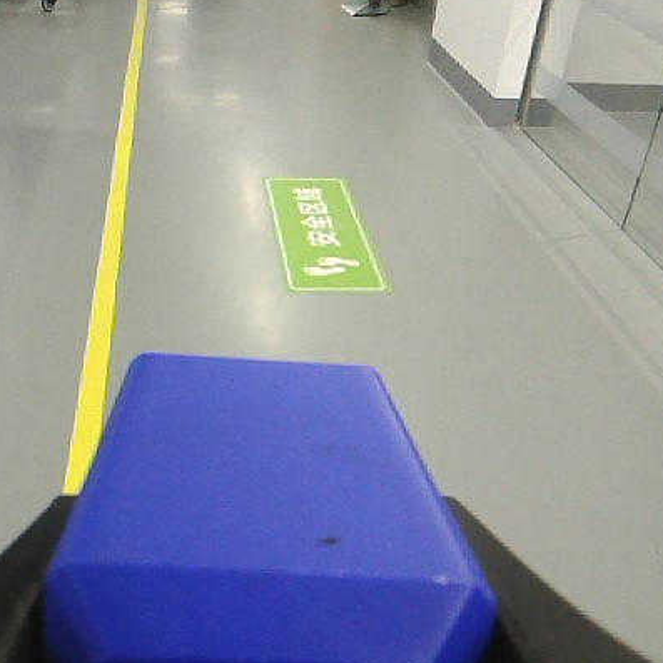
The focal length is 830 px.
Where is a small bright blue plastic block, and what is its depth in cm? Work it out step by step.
Position in the image: (269, 595)
Edges: (52, 566), (476, 566)
Apparent span = 476 − 52 = 424 px
True span ≈ 4.6 cm
Depth = focal length × true span / apparent span = 830 × 4.6 / 424 = 9.0 cm
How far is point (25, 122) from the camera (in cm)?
309.0
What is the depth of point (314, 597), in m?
0.088
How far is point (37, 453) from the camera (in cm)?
159.8
